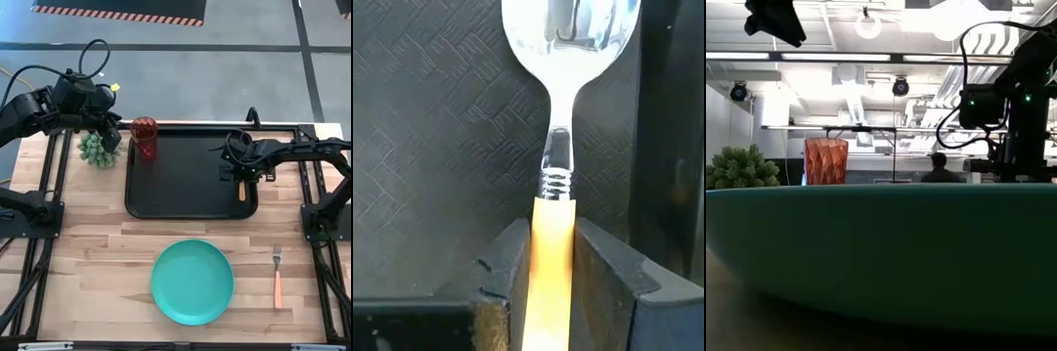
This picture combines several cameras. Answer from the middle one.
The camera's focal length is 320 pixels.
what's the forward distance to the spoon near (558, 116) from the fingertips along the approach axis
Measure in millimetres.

Something like 9 millimetres.

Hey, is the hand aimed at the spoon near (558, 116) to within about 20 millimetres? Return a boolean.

False

